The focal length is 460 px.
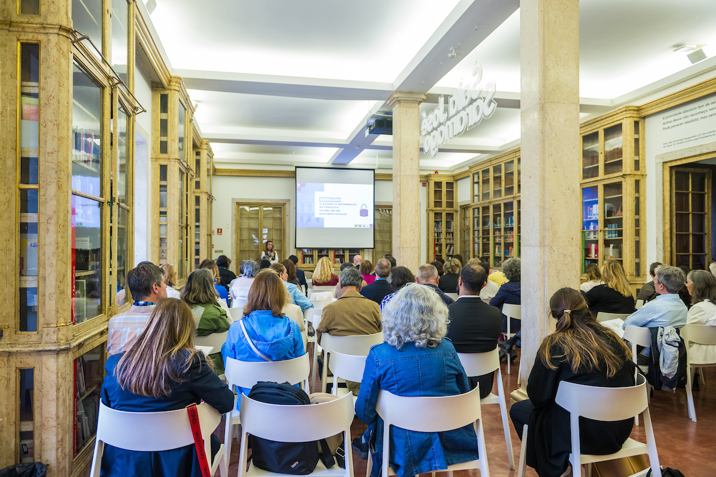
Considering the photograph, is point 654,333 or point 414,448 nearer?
point 414,448

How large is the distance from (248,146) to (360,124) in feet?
14.0

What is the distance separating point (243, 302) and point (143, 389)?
10.6ft

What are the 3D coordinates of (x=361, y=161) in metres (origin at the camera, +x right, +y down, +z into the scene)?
(0.10, -2.28, 13.74)

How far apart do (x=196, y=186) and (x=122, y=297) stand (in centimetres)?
659

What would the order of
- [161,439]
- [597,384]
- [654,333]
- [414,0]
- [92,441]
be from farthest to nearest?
[414,0]
[654,333]
[92,441]
[597,384]
[161,439]

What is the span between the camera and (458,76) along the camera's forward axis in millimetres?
7684

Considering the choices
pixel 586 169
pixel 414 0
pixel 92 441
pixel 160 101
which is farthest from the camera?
pixel 586 169

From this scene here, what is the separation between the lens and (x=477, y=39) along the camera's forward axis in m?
5.52

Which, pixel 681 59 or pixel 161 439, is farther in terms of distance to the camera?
pixel 681 59

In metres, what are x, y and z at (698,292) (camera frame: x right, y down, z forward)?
(2.78, 0.44, 3.79)

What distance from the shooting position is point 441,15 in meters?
5.63

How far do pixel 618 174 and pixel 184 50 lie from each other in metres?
6.98

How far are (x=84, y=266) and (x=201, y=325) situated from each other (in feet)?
2.73

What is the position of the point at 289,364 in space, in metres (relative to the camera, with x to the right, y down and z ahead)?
(-0.38, 0.69, 2.57)

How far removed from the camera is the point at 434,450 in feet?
6.36

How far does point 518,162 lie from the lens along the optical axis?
10648 mm

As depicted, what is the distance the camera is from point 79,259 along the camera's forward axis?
2729 mm

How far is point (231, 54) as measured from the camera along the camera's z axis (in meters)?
6.72

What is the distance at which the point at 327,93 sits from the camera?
7180mm

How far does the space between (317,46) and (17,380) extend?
5.47 meters

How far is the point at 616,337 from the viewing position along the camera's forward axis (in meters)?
2.12

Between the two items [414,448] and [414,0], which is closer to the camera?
[414,448]
